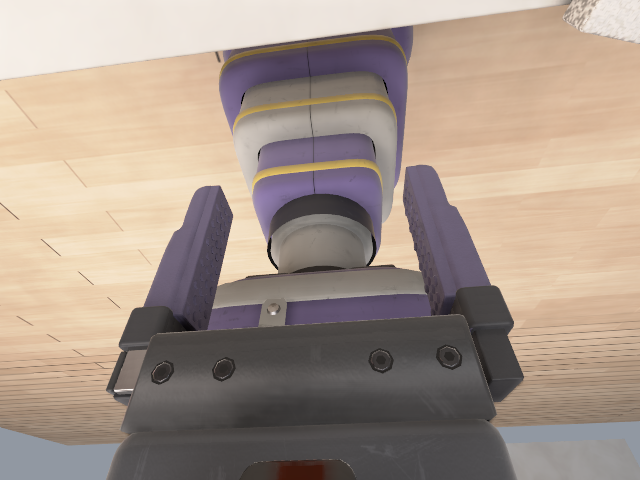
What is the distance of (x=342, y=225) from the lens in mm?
332

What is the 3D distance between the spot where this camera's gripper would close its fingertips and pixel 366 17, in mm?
105

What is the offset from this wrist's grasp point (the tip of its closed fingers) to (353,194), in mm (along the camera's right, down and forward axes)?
(37, -28, 212)

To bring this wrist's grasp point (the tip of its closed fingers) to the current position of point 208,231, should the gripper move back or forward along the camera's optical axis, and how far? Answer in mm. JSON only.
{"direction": "back", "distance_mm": 18}

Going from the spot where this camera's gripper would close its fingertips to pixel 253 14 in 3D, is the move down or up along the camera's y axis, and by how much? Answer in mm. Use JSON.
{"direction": "up", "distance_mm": 95}

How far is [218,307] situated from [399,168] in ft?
1.31

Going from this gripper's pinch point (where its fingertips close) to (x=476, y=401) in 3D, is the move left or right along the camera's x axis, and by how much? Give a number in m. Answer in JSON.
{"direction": "right", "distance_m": 0.030}

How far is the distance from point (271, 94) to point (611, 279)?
209.5 centimetres

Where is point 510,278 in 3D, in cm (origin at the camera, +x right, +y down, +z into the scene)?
(98.3, 19.9, 170.4)

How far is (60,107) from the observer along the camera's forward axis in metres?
0.98

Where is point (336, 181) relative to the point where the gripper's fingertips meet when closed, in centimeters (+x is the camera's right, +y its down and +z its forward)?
(1.9, -4.1, 20.6)

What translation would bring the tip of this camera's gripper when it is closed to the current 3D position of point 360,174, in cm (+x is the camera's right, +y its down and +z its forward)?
(4.4, -4.8, 20.7)

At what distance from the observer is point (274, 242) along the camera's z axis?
0.35 meters

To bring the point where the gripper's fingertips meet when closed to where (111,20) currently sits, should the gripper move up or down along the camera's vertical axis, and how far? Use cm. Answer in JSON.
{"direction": "up", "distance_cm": 9.2}

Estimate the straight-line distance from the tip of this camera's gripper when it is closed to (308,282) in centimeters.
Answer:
13.0

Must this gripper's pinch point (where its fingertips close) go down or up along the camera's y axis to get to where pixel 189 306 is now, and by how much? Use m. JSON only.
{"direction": "down", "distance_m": 0.037}

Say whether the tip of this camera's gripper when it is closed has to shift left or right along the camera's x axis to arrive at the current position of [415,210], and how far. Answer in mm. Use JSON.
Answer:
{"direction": "right", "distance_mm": 34}

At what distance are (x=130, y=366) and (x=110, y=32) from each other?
0.582ft

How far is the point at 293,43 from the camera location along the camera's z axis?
43.7cm

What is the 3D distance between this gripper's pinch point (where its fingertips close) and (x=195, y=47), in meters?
0.12
